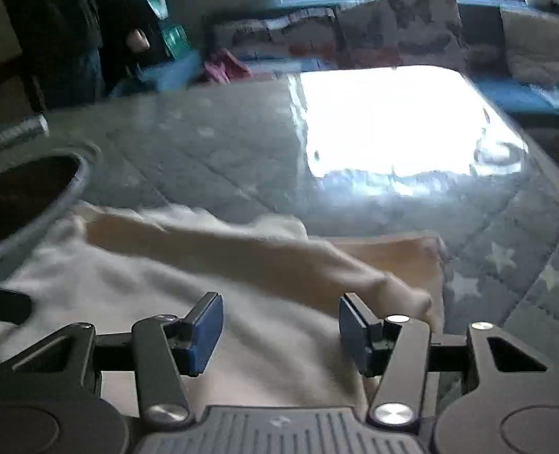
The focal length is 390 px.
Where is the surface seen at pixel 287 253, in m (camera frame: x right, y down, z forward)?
(0.004, 0.015, 0.210)

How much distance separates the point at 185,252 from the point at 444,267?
16.4cm

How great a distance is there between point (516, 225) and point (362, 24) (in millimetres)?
1629

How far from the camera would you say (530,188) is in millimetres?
284

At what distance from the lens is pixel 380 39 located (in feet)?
5.171

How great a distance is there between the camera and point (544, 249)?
0.745 ft

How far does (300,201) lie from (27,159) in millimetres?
443

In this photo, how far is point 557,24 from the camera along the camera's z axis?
4.468 ft

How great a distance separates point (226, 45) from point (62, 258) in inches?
66.83

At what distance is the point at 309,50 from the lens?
1.633 m

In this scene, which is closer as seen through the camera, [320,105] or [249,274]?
[249,274]

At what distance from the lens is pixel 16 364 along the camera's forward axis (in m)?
0.065

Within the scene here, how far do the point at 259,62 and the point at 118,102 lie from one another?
3.710 ft

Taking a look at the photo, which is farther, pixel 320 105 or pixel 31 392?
pixel 320 105

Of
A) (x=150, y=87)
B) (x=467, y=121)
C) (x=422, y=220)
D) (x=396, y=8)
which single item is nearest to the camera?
(x=422, y=220)

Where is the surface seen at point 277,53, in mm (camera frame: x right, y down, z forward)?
(-12, -796, 1635)

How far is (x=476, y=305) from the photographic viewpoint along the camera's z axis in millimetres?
203

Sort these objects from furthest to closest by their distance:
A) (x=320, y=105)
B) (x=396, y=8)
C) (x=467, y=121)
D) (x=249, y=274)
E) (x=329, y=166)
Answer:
1. (x=396, y=8)
2. (x=320, y=105)
3. (x=467, y=121)
4. (x=329, y=166)
5. (x=249, y=274)

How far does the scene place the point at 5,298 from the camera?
0.579 ft

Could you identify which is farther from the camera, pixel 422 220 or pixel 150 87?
pixel 150 87

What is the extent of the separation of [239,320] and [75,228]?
0.503 ft

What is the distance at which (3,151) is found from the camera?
21.42 inches

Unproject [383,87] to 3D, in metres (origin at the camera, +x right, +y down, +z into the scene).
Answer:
(0.152, -0.203, 0.519)
